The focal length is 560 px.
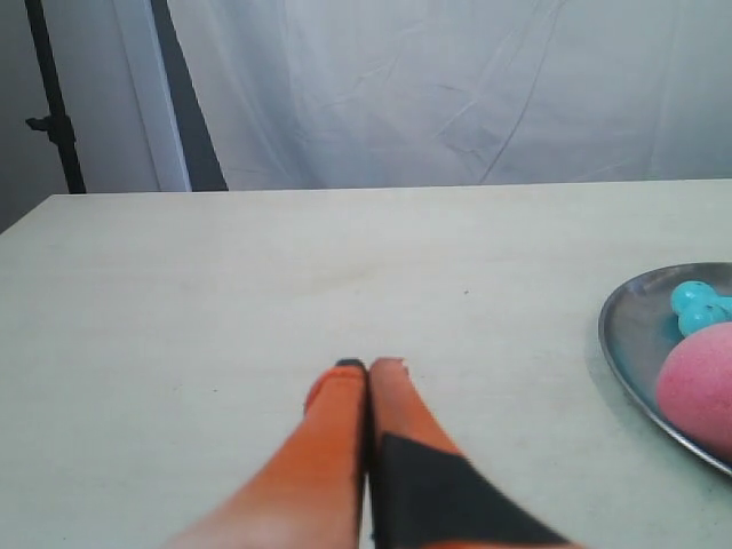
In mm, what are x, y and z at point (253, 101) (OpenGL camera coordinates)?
(-163, 217, -830)

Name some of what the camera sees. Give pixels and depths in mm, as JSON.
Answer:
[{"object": "ball", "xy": [699, 384], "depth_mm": 315}, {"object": "black stand", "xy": [52, 113], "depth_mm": 771}]

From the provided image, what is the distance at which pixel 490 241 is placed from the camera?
573 millimetres

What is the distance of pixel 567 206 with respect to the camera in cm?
63.7

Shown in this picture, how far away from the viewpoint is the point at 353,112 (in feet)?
2.648

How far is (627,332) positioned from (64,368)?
0.423 m

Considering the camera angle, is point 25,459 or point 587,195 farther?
point 587,195

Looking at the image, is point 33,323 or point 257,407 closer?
point 257,407

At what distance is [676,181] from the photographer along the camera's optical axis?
0.685 m

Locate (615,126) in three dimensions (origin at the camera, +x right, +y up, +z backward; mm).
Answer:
(347, 169, -783)

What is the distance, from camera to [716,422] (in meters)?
0.306

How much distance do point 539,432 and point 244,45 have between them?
0.651 meters

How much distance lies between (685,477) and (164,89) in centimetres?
94.4

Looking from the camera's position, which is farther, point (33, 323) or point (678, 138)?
point (678, 138)

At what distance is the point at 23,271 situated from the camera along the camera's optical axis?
55.8 cm

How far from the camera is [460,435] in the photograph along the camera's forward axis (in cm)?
35.5

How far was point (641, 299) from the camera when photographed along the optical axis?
458 mm

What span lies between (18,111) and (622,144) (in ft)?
3.111
